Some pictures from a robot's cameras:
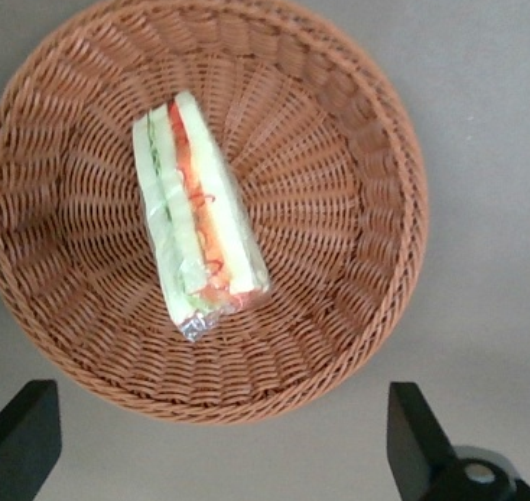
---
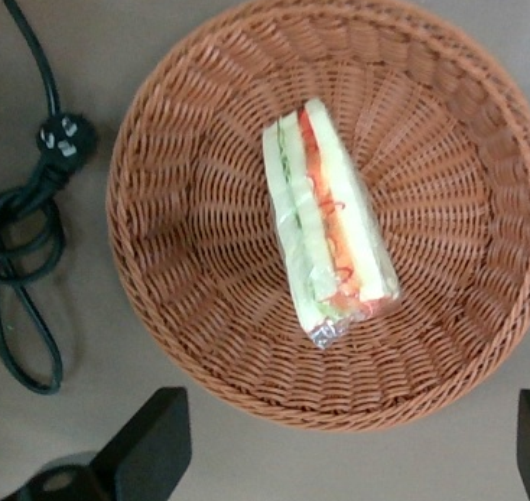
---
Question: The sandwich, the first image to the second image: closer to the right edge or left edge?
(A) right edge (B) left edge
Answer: A

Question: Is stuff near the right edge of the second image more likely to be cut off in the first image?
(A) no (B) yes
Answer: A

